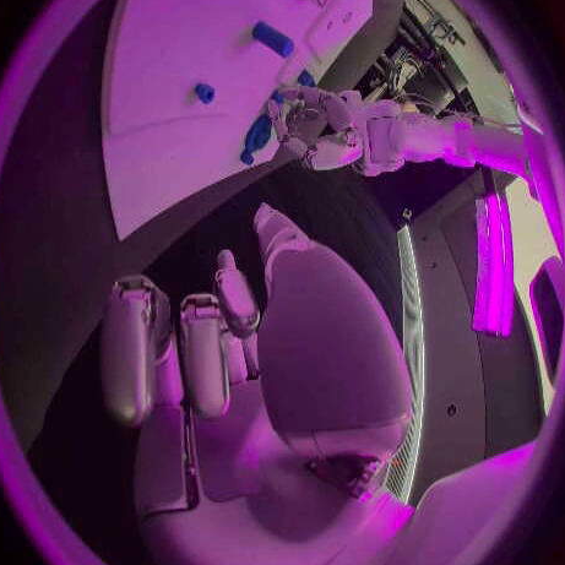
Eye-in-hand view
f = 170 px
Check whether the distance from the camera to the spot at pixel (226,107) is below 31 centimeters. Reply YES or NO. YES
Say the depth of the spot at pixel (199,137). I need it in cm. approx. 15 centimeters
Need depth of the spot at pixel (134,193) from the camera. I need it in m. approx. 0.12 meters
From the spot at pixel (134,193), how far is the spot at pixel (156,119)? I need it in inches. approx. 3 inches
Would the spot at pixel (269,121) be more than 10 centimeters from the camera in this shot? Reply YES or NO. YES
